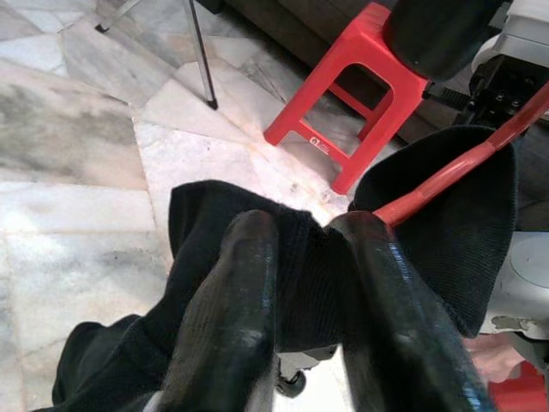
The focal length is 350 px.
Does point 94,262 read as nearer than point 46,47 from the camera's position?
Yes

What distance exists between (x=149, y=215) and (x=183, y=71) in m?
0.53

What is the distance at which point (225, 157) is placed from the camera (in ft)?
3.23

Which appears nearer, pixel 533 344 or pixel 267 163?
pixel 533 344

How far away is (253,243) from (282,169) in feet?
3.27

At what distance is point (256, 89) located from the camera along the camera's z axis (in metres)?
1.20

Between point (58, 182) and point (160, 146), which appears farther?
point (160, 146)

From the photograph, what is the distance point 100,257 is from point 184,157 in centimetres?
34.1

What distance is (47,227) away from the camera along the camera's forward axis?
0.69 m

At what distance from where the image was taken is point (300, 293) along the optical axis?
0.321 ft

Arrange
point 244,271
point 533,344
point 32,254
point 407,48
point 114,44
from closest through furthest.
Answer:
point 244,271, point 533,344, point 32,254, point 407,48, point 114,44

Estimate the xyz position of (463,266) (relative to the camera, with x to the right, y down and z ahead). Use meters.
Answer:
(0.064, 0.021, 0.118)

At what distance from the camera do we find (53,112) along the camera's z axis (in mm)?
826

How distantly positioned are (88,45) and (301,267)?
3.700ft

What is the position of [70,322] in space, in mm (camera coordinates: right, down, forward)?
(-375, 215, 621)

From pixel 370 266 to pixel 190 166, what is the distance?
35.09 inches

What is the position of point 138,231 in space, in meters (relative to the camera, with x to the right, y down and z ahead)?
(-0.310, 0.061, 0.767)

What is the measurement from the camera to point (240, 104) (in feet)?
3.70

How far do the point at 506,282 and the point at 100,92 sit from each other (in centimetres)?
98.3

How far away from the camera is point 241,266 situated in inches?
2.58

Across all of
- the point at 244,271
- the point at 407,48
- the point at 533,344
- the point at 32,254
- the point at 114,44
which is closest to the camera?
the point at 244,271

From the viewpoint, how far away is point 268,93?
4.012 feet

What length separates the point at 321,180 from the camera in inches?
43.86
